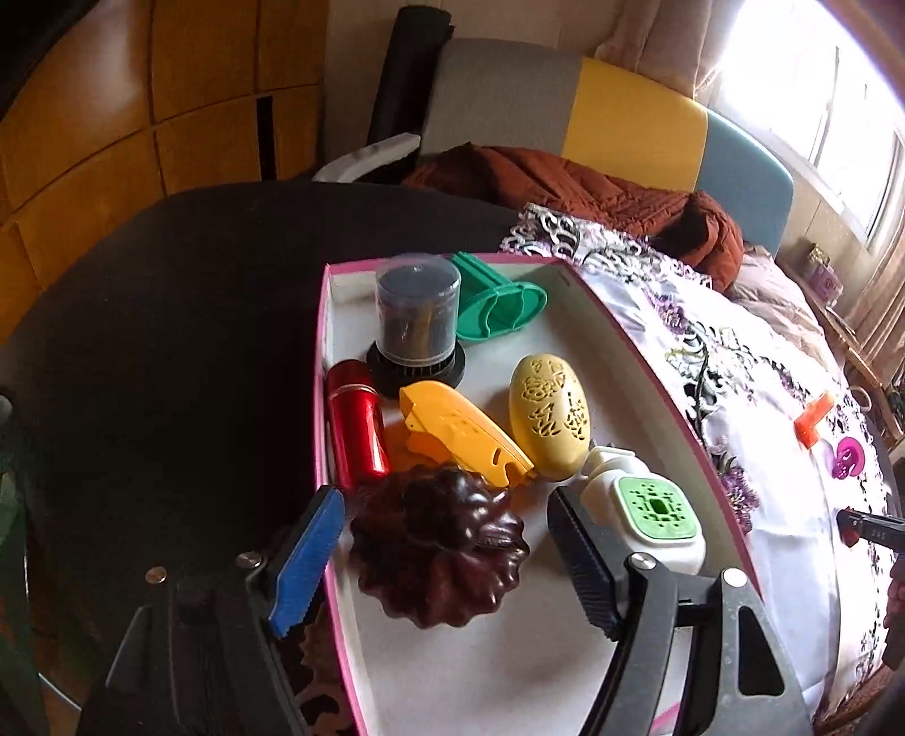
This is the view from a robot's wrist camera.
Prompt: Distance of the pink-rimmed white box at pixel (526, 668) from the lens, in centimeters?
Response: 10.9

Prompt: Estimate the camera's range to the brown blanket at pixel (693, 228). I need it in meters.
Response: 0.509

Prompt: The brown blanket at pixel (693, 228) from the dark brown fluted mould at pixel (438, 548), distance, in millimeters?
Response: 752

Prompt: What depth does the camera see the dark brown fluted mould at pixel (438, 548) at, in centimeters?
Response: 10.2

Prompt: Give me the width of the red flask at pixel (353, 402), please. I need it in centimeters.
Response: 2.4

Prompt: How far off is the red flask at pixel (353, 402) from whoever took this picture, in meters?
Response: 0.158

